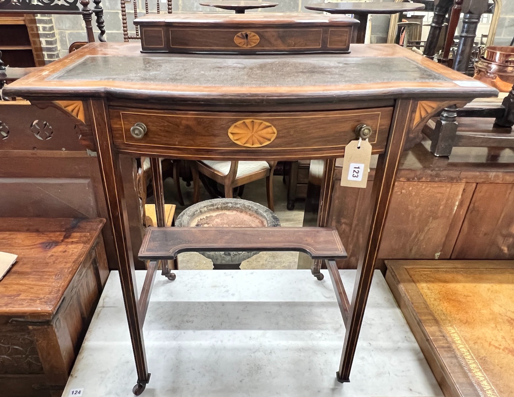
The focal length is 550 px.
I'd like to know which is nearer the camera: the wooden box on table at pixel 244,32 or the point at 431,91. Tell me briefly.
Should be the point at 431,91.
What's the distance between the brown auction tag at pixel 356,164 and the wooden box on table at pixel 244,32? Give it in cm. Tell me briefly.
About 32.3 cm.
Determine the distance from the wooden plank at pixel 240,241 to the wooden box lid at pixel 244,20. Give it in cm. Answer in a sentence.
It comes to 40.7 cm.
What depth does the camera see the wooden plank at pixel 240,241 at? Give it in cm. Tell me briefly.
Estimated at 105.2 cm.
Is the brown auction tag out past 55 cm from the camera? True or false?
True.
Which sits in front relative to the camera, the point at 29,333 or the point at 362,106? Tell me briefly.
Looks like the point at 362,106.
Is the wooden box lid at pixel 244,20 set back farther from the camera than the point at 211,291? True or false?
False.
Calculate the distance from the point at 211,291 to the point at 431,91. Give it in cm. Answer in a sentence.
It comes to 70.4 cm.
